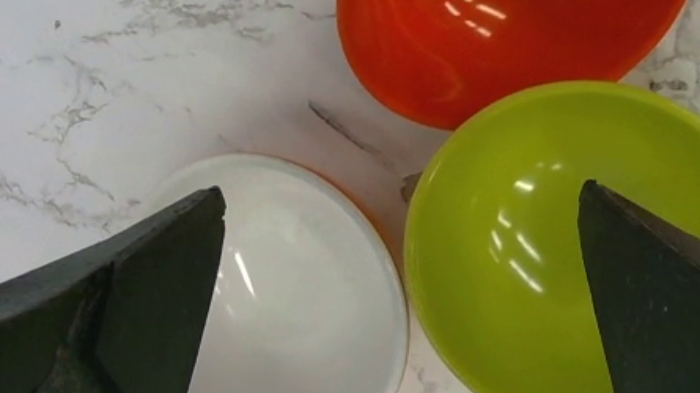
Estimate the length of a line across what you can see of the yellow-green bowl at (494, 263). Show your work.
Real size ≈ 11.0 cm
Edge pixels: (454, 371), (698, 116)
Size in pixels = √((698 - 454)² + (371 - 116)²) = 353 px
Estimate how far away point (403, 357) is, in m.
0.21
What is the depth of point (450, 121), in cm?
21.4
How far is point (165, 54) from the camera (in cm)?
28.5
